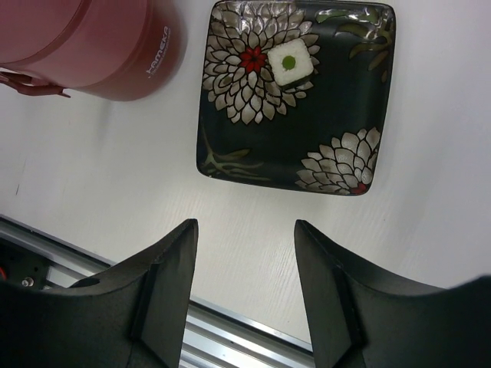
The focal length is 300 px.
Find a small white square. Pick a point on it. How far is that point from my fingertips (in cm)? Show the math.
Where the fingertips would meet: at (245, 226), depth ≈ 14.9 cm
Small white square: at (290, 61), depth ≈ 30.4 cm
Ahead = object depth - fingertip depth = 30.4 - 14.9 = 15.5 cm
Right of the fingertips ≈ 4.4 cm
Down from the fingertips ≈ -14.7 cm
Distance = √(ahead² + right² + down²) = √(15.5² + 4.4² + (-14.7)²) = 21.8 cm
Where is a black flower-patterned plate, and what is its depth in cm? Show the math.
Position in the image: (308, 137)
Edge pixels: (202, 83), (386, 102)
Span in the image = √((386 - 202)² + (102 - 83)²) = 185 px
True span ≈ 19.4 cm
Distance from the camera = focal length × true span / span in the image = 300 × 19.4 / 185 = 31.5 cm
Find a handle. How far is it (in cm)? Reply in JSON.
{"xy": [28, 86], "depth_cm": 25.3}
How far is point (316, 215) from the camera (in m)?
0.343
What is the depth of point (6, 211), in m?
0.416
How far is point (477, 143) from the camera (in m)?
0.308
